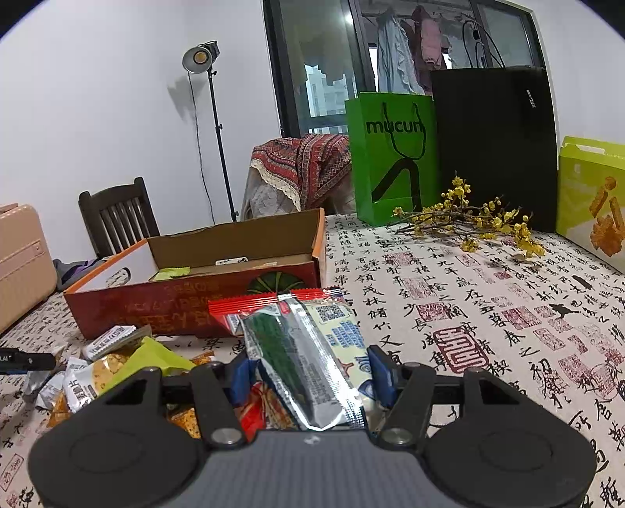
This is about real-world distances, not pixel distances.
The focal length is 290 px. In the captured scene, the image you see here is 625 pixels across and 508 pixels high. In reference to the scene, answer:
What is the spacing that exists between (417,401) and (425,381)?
14mm

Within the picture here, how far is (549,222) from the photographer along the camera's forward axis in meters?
0.42

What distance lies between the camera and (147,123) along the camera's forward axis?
3.807 ft

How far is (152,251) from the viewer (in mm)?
478

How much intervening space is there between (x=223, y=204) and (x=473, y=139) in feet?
5.25

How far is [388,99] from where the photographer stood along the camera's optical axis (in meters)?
0.46

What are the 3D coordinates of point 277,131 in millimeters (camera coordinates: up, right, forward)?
(1010, -242, 1760)

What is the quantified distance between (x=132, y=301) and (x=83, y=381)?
0.11 meters

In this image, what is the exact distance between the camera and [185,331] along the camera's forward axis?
276mm

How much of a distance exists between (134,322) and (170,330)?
4.7 centimetres

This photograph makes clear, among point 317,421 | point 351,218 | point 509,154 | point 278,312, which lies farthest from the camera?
point 351,218

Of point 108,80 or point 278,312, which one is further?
point 108,80

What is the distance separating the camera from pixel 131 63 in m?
0.92

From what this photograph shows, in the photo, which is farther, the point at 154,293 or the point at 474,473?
the point at 154,293

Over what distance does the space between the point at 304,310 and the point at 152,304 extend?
0.20m

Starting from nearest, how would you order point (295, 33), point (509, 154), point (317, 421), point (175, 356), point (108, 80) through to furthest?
point (317, 421) → point (175, 356) → point (509, 154) → point (108, 80) → point (295, 33)

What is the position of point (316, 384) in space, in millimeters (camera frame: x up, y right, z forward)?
(-38, 1, 105)

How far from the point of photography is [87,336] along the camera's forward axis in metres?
0.29

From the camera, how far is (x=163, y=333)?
11.01 inches

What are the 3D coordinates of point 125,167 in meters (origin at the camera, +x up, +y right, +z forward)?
(0.510, -0.828, 1.018)

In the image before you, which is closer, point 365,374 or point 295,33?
point 365,374

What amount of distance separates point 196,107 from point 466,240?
5.818ft

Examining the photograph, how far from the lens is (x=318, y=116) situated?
1.86 m
